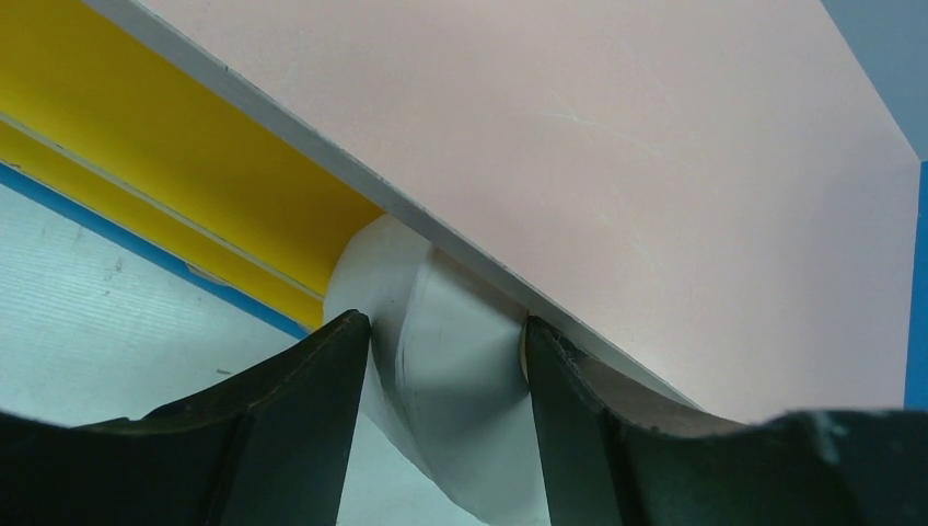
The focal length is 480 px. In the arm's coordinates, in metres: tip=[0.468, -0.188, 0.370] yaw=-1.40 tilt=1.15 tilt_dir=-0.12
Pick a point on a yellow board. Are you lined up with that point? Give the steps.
Yellow board: pixel (127, 137)
Where the gripper would land if lowered straight down: (445, 322)
Error right in the picture ~ -0.095 m
Error up in the picture ~ 0.070 m
Picture right, in the arm's axes = (cos(yaw), sin(yaw)) = (cos(-1.40), sin(-1.40)) = (0.170, -0.985)
Picture up, in the arm's axes = (-sin(yaw), cos(yaw)) = (0.985, 0.170)
Move = error right * picture right + error up * picture up = -0.095 * (0.170, -0.985) + 0.070 * (0.985, 0.170) = (0.053, 0.105) m
Target = tip + move = (0.468, -0.188) + (0.053, 0.105) = (0.521, -0.083) m
Length of the move = sqrt(0.053**2 + 0.105**2) = 0.118 m
Lined up (within 0.02 m)? 0.118 >= 0.02, so no
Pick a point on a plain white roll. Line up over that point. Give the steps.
Plain white roll: pixel (445, 400)
Where the gripper would land if lowered straight down: (445, 322)
Error right in the picture ~ -0.008 m
Error up in the picture ~ -0.022 m
Picture right, in the arm's axes = (cos(yaw), sin(yaw)) = (cos(-1.40), sin(-1.40)) = (0.170, -0.985)
Picture up, in the arm's axes = (-sin(yaw), cos(yaw)) = (0.985, 0.170)
Move = error right * picture right + error up * picture up = -0.008 * (0.170, -0.985) + (-0.022) * (0.985, 0.170) = (-0.023, 0.004) m
Target = tip + move = (0.468, -0.188) + (-0.023, 0.004) = (0.445, -0.184) m
Length of the move = sqrt((-0.023)**2 + 0.004**2) = 0.023 m
Lined up to begin with (within 0.02 m)? 0.023 >= 0.02, so no
